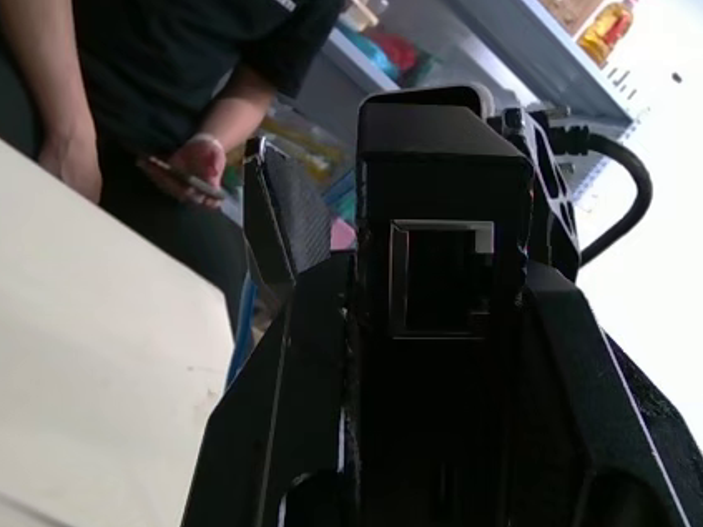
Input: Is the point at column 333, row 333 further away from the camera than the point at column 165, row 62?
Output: No.
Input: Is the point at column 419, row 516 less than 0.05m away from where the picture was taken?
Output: No.
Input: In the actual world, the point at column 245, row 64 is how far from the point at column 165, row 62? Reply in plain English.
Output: A straight line from the point at column 245, row 64 to the point at column 165, row 62 would be 0.187m long.
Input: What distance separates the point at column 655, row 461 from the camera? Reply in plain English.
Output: The depth of the point at column 655, row 461 is 0.061m.
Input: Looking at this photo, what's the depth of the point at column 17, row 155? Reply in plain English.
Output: Judging by eye, the point at column 17, row 155 is 0.675m from the camera.
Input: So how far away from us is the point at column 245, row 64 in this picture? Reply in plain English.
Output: The photo places the point at column 245, row 64 at a depth of 1.100m.
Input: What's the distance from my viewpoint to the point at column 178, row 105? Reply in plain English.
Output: The distance between the camera and the point at column 178, row 105 comes out to 1.002m.
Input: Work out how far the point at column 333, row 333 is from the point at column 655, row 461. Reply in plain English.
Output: Taking depth into account, the point at column 333, row 333 and the point at column 655, row 461 are 0.037m apart.
